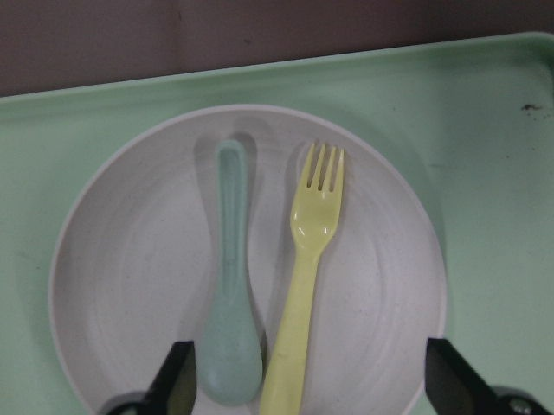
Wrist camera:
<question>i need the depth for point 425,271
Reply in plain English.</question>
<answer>The distance between the lens and point 425,271 is 21.0 centimeters.</answer>
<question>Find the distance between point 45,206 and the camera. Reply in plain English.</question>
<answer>In camera coordinates, point 45,206 has a depth of 21.9 centimeters.</answer>
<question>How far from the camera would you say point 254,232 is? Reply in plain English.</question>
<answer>The z-distance from the camera to point 254,232 is 21.8 centimeters.</answer>
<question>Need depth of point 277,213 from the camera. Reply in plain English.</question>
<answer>Point 277,213 lies at roughly 21.8 centimeters from the camera.</answer>
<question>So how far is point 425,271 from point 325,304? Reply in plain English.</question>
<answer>Going straight from point 425,271 to point 325,304 covers 5.7 centimeters.</answer>
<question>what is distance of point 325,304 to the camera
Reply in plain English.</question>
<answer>The camera sees point 325,304 at a depth of 22.5 centimeters.</answer>
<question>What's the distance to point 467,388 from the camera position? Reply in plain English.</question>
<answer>Along the camera's viewing axis, point 467,388 is 11.4 centimeters out.</answer>
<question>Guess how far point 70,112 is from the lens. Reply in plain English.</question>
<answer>By my estimate, point 70,112 is 21.5 centimeters from the camera.</answer>
